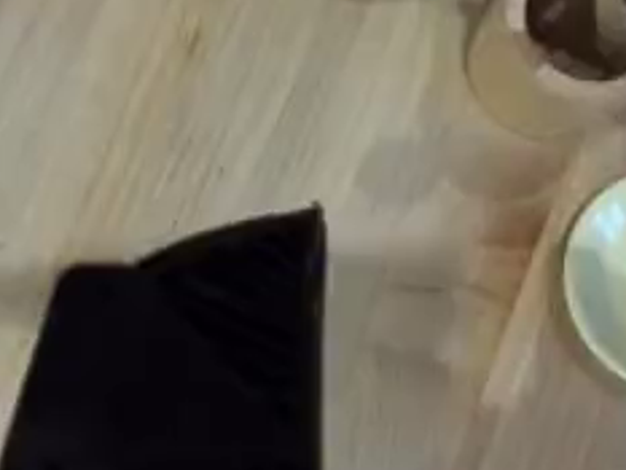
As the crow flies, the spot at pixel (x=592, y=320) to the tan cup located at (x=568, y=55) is 3.7 inches.
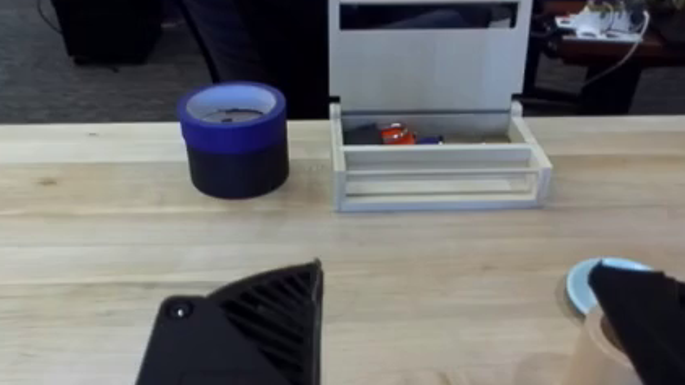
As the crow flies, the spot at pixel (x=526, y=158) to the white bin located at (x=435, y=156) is 3.2 inches.
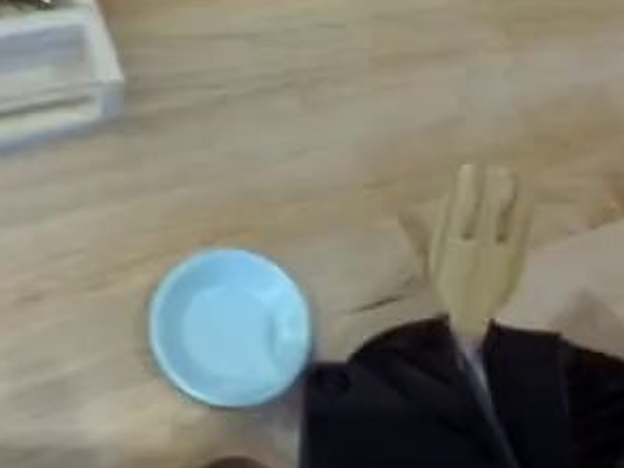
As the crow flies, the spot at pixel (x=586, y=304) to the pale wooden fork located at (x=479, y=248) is 11.5 inches.
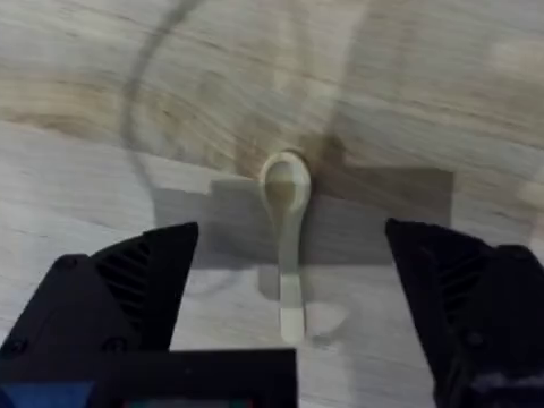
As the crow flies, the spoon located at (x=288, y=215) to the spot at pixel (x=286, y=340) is 3.0 inches.
